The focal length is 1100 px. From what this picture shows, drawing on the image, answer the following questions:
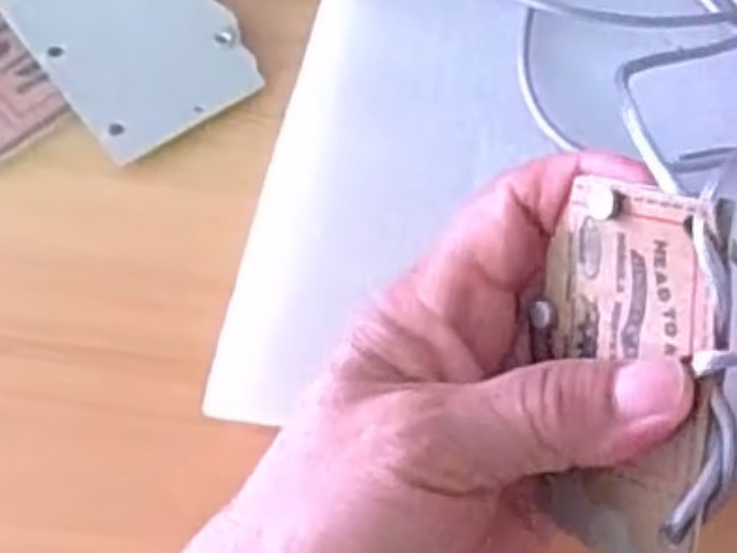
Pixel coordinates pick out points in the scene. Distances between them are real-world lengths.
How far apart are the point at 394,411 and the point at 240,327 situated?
0.092m

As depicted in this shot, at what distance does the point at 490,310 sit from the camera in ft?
0.821

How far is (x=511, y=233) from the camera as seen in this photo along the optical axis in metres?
0.248

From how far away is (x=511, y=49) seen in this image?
0.349m

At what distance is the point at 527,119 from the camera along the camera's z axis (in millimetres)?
337

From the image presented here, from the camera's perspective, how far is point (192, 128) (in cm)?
36.5

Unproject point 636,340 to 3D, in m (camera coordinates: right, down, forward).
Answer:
(0.057, 0.014, 0.232)

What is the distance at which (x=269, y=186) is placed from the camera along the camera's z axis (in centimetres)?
33.3

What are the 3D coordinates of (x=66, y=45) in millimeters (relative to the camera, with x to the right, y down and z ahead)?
(-93, -74, 381)

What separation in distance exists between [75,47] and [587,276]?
0.210 m

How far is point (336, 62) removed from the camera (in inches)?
13.91

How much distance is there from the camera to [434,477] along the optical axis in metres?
0.225

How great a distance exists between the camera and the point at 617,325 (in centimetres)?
23.6

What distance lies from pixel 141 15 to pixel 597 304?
0.682ft

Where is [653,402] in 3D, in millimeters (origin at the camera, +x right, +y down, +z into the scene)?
(57, 26, 219)

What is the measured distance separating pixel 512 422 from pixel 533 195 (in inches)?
2.11
